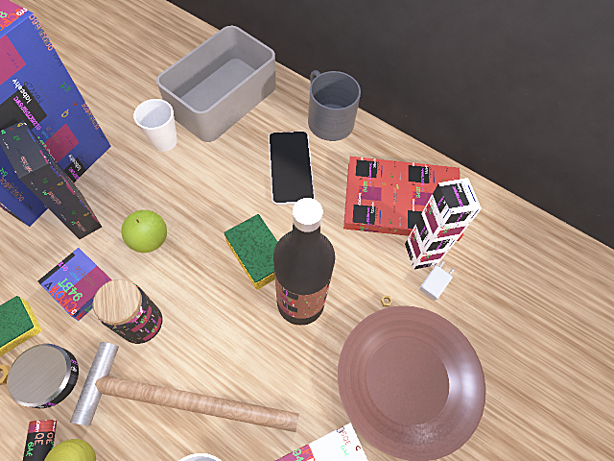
Operator: What depth does the camera see the point at x=471, y=351 at? No need to be exact.
Robot: Around 669 mm.
Operator: What depth does the camera see the plug near x=436, y=281 at? No need to be exact.
Robot: Around 720 mm.
Operator: What depth does the camera see the point at x=356, y=167 at? No need to be exact.
Robot: Around 806 mm.
Operator: What depth does the camera see the point at x=269, y=233 at? No need to be exact.
Robot: Around 724 mm.
Operator: What depth does the camera see the point at x=394, y=218 at? No need to be exact.
Robot: Around 762 mm.
